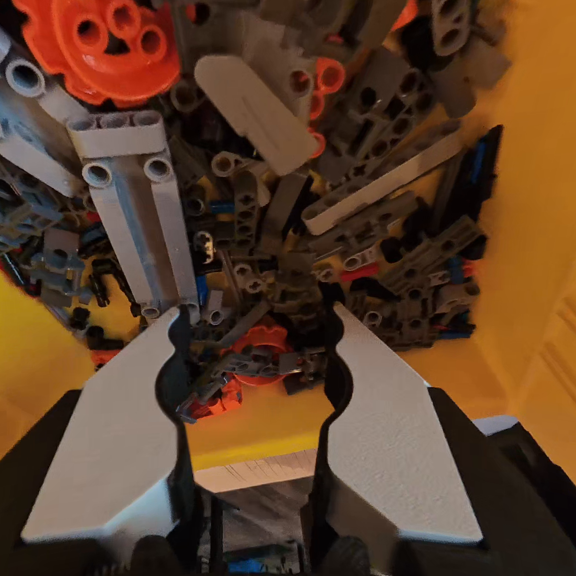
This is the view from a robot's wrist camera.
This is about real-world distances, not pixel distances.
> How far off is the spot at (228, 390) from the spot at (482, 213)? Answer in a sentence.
Going straight from the spot at (482, 213) to the spot at (228, 390) covers 132mm.
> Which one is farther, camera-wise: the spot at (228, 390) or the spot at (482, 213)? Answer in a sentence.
Checking the spot at (228, 390) against the spot at (482, 213), the farther from the camera turns out to be the spot at (228, 390).
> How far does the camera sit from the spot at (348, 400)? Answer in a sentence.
Measured from the camera, the spot at (348, 400) is 87mm away.
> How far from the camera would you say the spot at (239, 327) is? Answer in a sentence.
The range from the camera to the spot at (239, 327) is 158mm.
